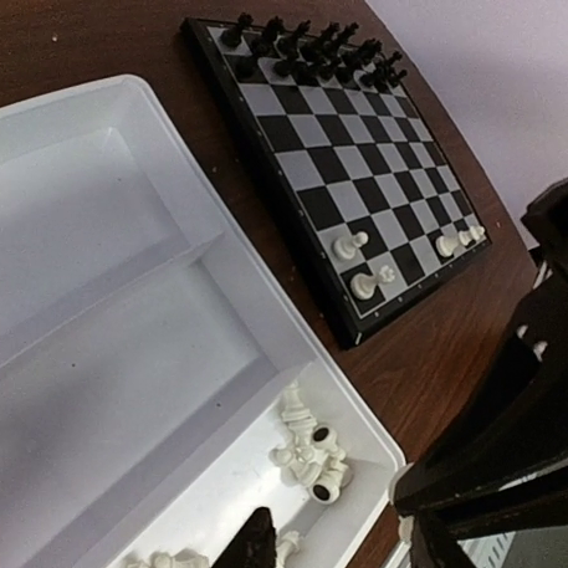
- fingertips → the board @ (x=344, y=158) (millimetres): 286
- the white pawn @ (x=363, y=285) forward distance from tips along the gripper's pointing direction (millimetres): 195
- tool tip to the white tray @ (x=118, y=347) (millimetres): 140
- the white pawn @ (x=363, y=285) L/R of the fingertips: right
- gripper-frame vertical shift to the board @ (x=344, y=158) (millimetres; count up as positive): 65
